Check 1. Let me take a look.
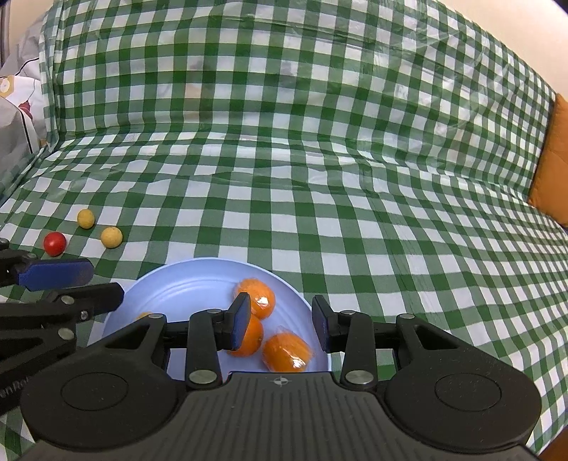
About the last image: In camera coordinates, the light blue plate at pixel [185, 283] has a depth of 25.4 centimetres.
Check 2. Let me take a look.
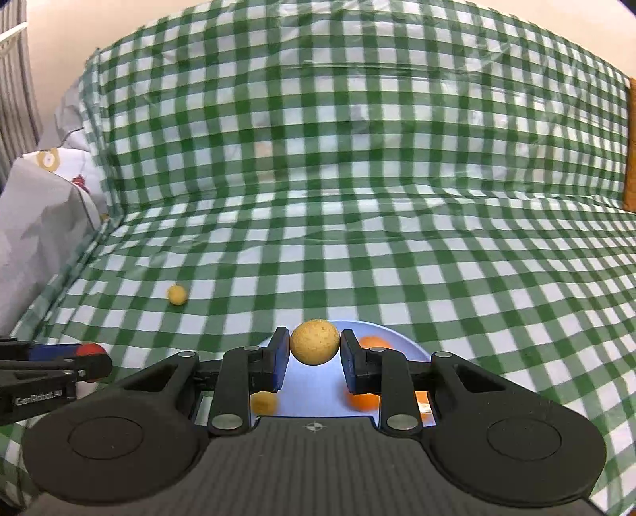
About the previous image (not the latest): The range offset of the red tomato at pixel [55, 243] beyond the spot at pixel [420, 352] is 17.9 centimetres.
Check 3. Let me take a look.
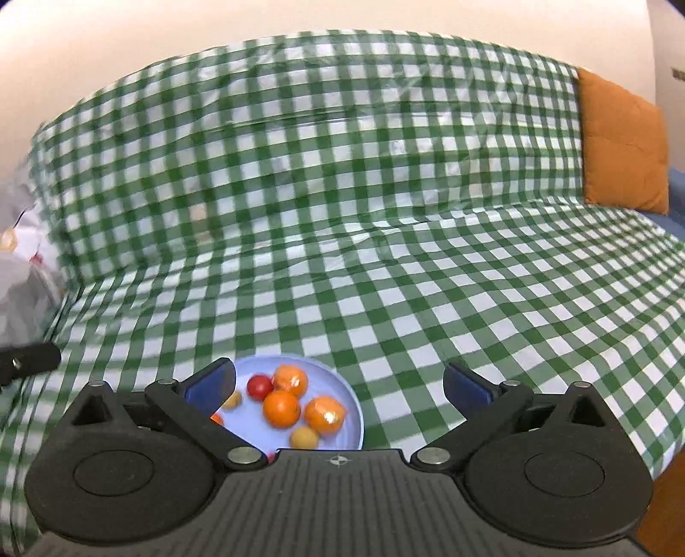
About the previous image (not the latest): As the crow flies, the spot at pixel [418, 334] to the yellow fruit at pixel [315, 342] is 21.6 centimetres.
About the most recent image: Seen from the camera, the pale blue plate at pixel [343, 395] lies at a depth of 31.0 centimetres.
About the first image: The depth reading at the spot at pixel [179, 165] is 41.1 centimetres.
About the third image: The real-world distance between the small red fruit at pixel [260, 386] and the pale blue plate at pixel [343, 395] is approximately 8.9 centimetres.
